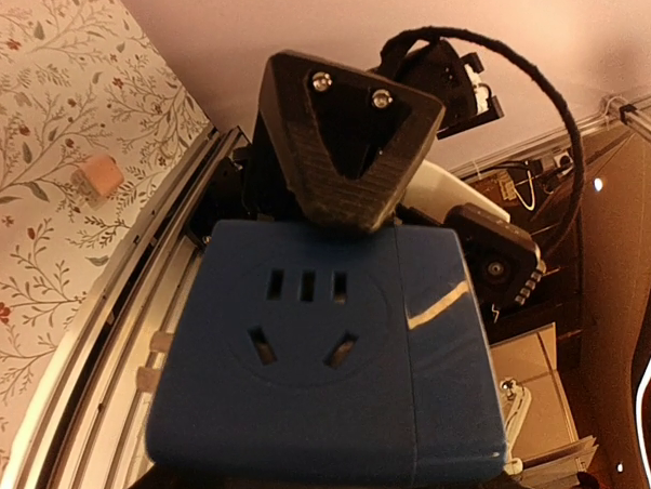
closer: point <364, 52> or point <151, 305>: Point <151, 305>.
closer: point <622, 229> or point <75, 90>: Point <75, 90>.
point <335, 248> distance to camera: 7.9 centimetres.
